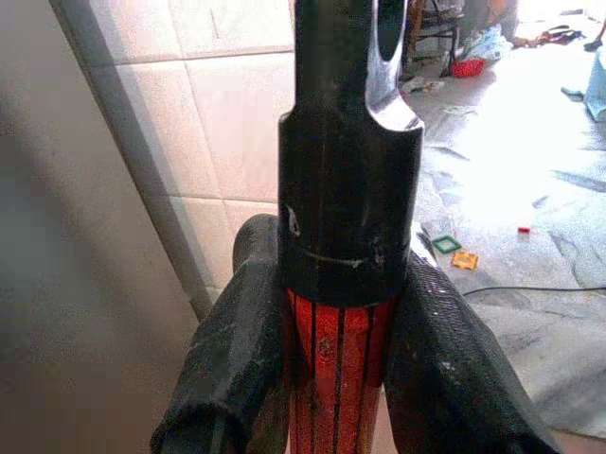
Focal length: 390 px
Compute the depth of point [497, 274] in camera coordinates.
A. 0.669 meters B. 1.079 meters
B. 1.079 meters
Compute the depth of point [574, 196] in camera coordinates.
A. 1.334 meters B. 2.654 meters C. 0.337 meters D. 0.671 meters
A. 1.334 meters
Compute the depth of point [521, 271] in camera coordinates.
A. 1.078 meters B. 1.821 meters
A. 1.078 meters
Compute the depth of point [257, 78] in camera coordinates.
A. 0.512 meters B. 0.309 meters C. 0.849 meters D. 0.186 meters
A. 0.512 meters
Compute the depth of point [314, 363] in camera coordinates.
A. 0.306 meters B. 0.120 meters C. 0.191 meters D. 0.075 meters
D. 0.075 meters
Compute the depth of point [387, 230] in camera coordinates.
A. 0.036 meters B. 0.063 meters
B. 0.063 meters
